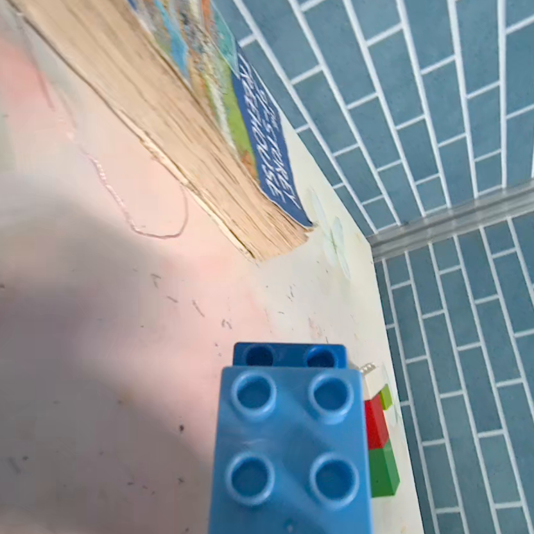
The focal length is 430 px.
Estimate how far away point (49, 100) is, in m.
0.163
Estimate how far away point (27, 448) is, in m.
0.126
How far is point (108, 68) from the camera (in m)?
0.175
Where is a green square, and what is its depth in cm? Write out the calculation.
Pixel: (386, 477)
Opposite edges: (381, 448), (386, 495)
Size in pixels = √((386 − 381)² + (495 − 448)²) = 47 px
Real size ≈ 3.7 cm
Distance = focal length × real size / size in pixels = 430 × 3.7 / 47 = 33.9 cm
